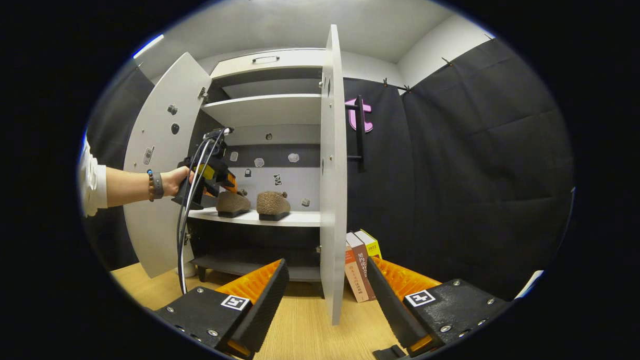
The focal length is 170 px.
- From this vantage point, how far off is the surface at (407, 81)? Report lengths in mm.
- 1487 millimeters
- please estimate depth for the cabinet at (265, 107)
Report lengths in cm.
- 54 centimeters
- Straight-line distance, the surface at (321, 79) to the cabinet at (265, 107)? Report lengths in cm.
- 26 centimeters
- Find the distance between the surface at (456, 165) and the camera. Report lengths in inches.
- 24 inches
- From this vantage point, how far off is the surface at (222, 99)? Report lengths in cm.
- 59 centimeters
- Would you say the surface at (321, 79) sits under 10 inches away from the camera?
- no
